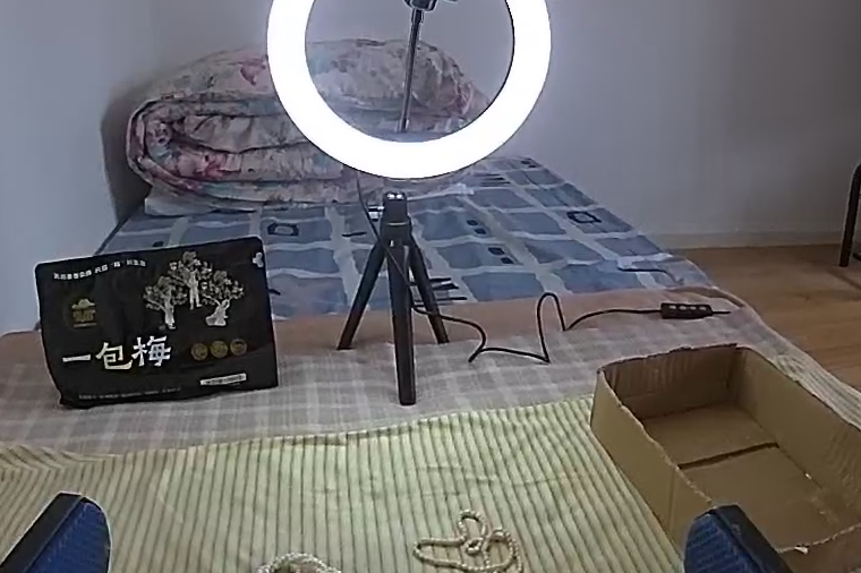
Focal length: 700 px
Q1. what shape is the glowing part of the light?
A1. a round ring

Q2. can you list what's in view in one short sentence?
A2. there's a lit ring light on a tripod, a black packet, an open cardboard box, some beaded strands, a cable and a rolled-up floral quilt.

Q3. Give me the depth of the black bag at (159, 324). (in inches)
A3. 25.8 in.

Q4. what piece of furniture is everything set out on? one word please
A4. bed

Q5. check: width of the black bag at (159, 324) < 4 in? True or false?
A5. False.

